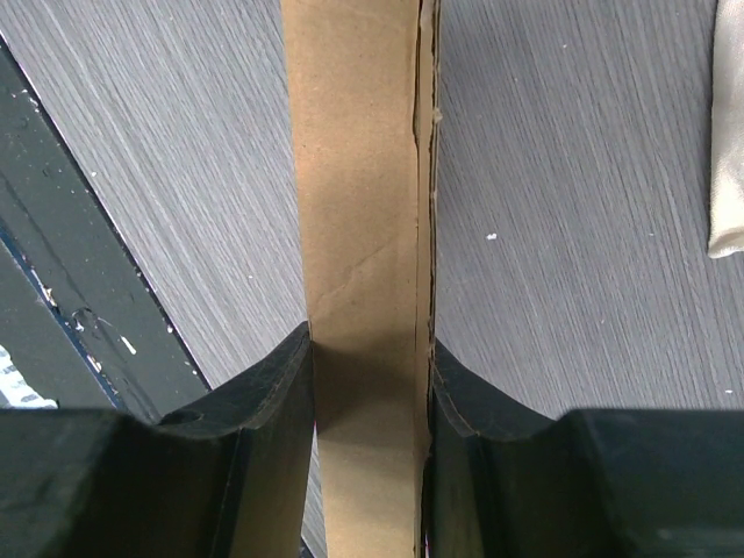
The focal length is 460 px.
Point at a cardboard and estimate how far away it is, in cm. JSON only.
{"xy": [360, 55], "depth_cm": 9.2}
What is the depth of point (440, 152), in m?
0.230
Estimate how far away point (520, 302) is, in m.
0.254
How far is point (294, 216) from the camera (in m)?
0.245
